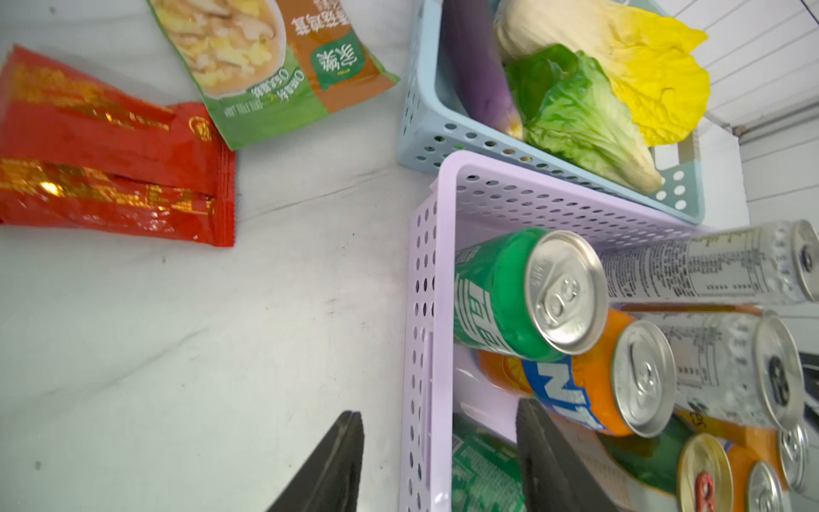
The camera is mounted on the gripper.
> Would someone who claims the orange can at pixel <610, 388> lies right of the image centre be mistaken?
no
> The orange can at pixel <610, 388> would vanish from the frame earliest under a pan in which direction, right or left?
left
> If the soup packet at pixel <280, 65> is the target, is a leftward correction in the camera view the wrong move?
no
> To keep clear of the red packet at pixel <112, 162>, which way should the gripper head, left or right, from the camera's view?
right
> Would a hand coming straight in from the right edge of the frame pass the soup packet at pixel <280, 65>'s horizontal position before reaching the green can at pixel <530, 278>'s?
no
